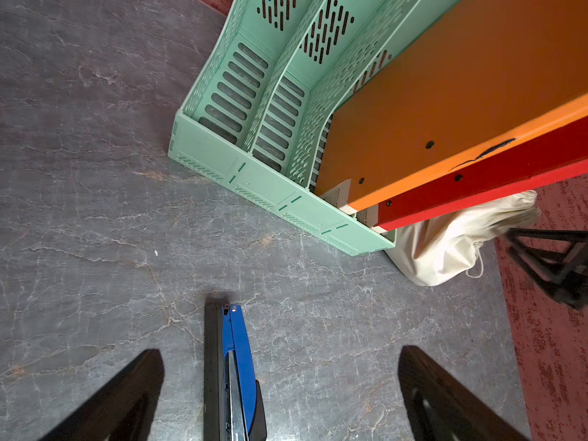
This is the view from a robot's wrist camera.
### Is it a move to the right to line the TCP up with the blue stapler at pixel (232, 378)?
no

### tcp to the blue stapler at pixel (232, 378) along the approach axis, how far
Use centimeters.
10.4

